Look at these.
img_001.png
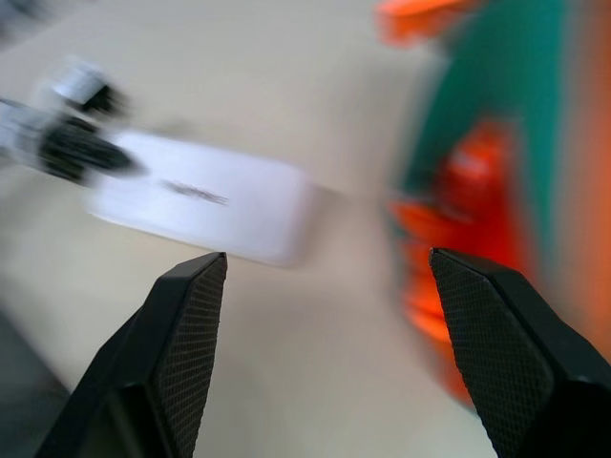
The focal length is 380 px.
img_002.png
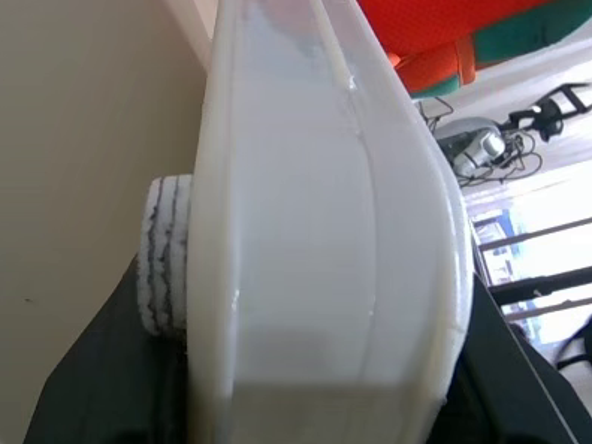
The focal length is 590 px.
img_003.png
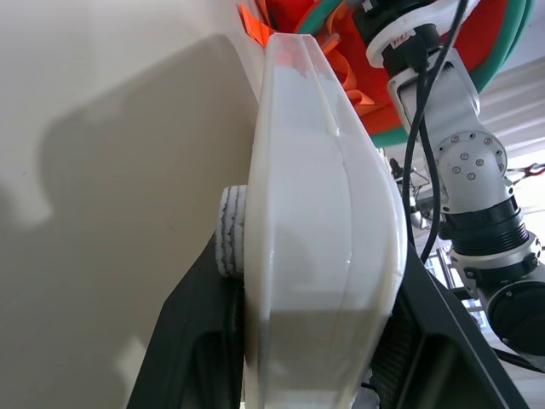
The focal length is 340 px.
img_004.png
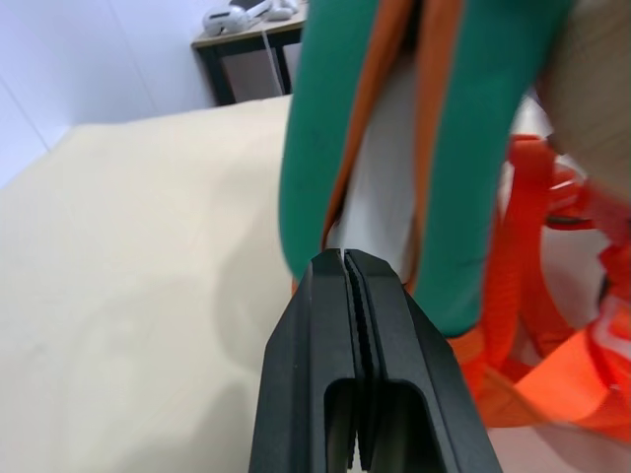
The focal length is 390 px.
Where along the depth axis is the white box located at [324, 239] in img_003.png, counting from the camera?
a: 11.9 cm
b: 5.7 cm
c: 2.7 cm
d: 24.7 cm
b
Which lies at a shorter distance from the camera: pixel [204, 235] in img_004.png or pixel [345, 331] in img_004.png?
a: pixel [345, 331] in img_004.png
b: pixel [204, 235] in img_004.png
a
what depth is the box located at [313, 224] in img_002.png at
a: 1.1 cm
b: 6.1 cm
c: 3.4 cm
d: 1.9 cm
b
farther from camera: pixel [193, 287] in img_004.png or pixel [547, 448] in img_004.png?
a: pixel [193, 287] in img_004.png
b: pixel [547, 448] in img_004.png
a
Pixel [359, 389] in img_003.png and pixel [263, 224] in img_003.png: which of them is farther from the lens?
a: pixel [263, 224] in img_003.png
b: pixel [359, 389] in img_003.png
b
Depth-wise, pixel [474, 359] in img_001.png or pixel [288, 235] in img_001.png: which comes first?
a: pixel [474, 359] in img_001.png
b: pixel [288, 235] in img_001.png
a
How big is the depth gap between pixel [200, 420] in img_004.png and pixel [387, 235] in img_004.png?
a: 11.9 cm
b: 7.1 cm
a
